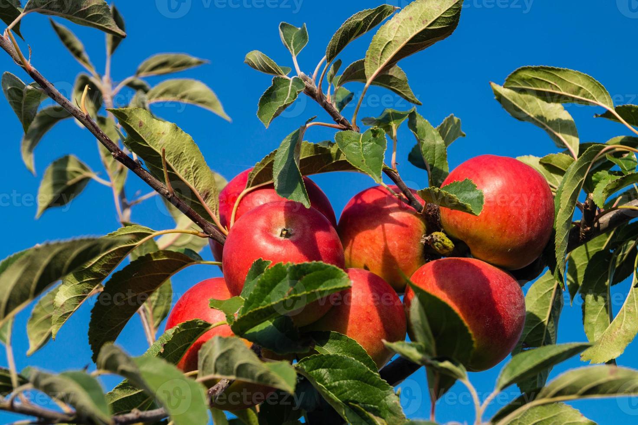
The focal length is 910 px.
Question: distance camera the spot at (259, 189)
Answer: That's 24.1 in.

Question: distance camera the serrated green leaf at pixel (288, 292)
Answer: That's 18.1 in.

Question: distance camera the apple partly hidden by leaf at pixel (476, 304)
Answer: That's 21.0 in.

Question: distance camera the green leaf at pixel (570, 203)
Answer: That's 21.9 in.

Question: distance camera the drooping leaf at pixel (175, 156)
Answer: That's 23.0 in.

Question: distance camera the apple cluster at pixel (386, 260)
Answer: That's 22.7 in.

